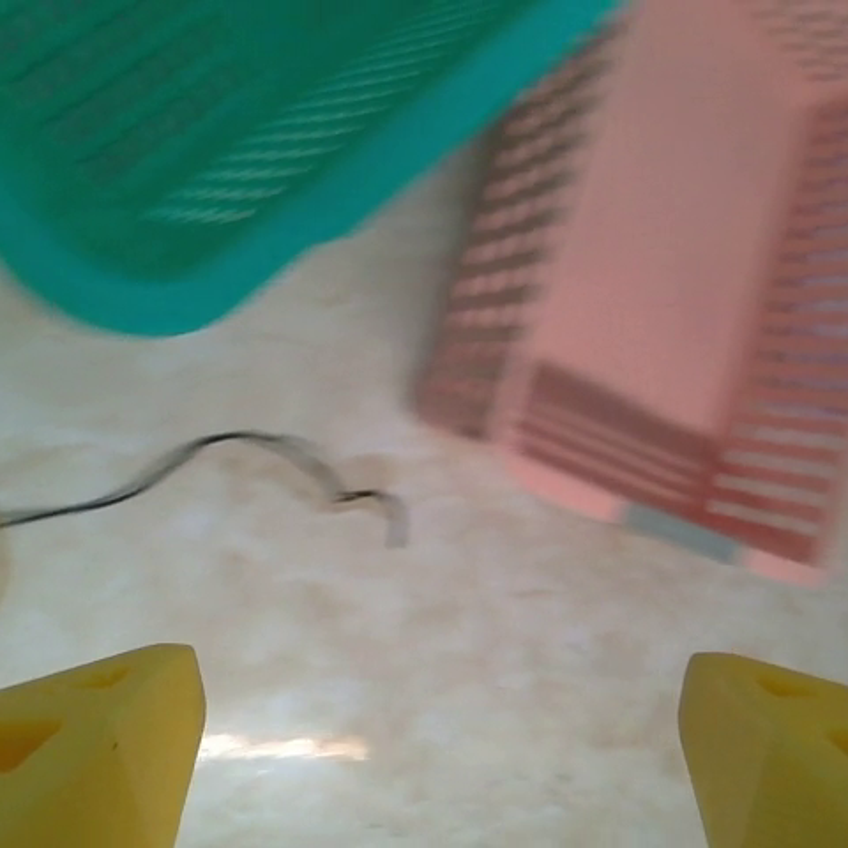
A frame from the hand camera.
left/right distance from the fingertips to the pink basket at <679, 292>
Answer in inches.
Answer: That's 5.1 inches right.
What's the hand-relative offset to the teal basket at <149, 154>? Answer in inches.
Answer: I'd say 4.0 inches left, 2.1 inches up and 7.4 inches forward.
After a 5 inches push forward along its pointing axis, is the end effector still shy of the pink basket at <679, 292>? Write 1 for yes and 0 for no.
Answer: 1
